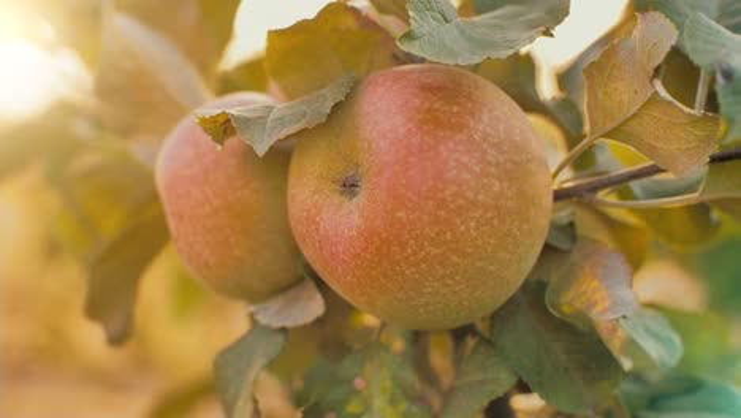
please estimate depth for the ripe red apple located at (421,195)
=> 405 mm.
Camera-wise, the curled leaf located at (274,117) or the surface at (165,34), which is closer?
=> The curled leaf located at (274,117).
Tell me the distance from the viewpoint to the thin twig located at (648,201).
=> 451 mm.
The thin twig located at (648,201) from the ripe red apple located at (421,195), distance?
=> 84 mm.
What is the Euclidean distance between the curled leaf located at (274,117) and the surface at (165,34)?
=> 160 mm.
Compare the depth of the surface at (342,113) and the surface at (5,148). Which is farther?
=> The surface at (5,148).
